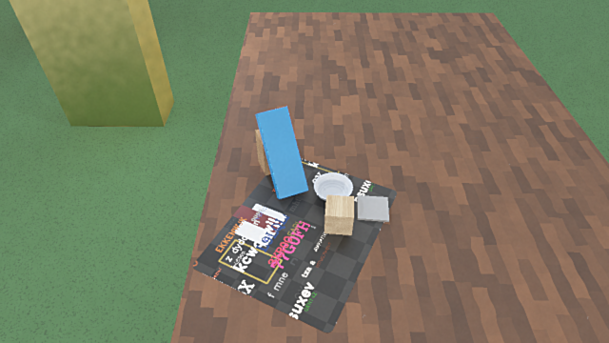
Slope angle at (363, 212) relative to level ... 0°
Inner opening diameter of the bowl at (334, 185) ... 8 cm
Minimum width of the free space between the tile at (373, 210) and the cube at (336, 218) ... 1 cm
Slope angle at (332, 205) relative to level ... 0°
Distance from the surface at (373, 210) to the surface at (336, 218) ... 11 cm
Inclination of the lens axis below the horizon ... 44°
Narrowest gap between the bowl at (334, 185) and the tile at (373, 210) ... 2 cm
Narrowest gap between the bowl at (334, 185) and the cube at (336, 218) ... 1 cm
